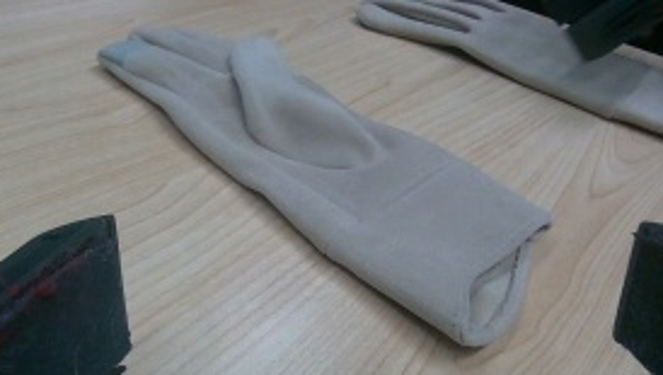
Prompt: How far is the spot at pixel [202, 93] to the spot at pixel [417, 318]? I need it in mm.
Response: 161 millimetres

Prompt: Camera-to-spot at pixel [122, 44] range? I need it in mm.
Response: 278 millimetres

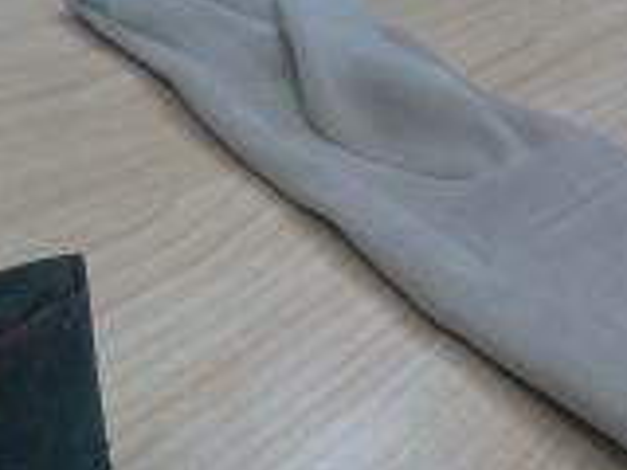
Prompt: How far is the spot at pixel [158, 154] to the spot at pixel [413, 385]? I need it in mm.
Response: 101 millimetres

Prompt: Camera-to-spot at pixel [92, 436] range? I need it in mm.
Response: 91 millimetres

